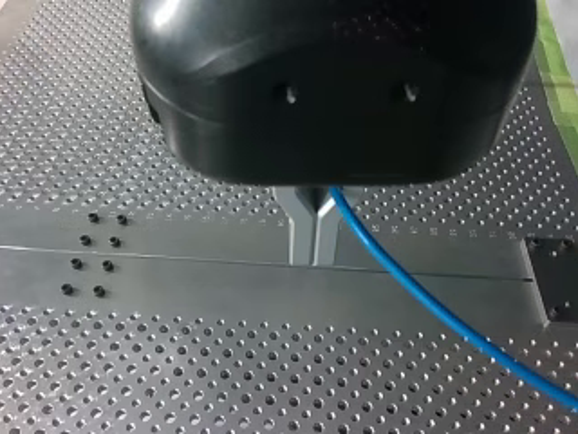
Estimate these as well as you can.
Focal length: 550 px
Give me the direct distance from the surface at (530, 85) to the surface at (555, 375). roughly 43.6 cm
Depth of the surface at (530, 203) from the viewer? roughly 58.5 cm
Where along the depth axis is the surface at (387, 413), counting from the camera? roughly 43.7 cm
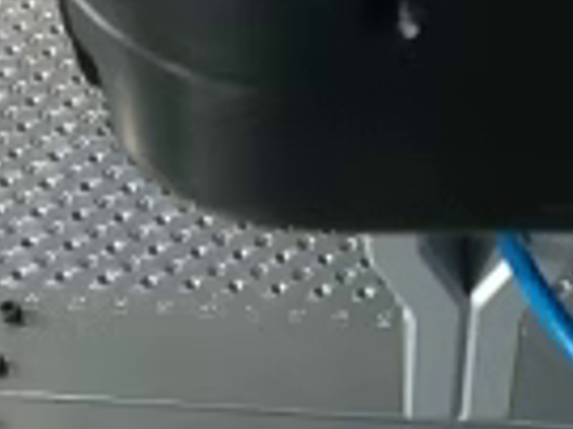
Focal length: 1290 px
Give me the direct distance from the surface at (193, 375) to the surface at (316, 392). roughly 5.2 cm
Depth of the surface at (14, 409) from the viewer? roughly 52.6 cm
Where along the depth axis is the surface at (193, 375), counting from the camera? roughly 53.3 cm
